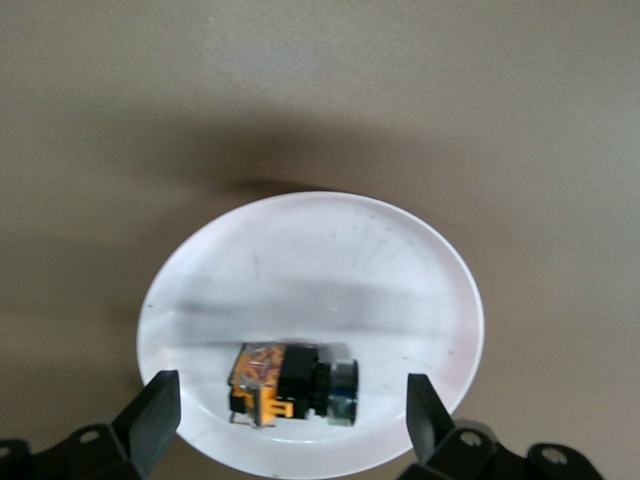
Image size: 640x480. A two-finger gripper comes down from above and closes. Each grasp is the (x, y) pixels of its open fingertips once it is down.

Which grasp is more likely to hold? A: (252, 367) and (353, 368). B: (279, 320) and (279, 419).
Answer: B

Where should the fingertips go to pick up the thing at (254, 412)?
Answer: [[217, 377], [370, 363]]

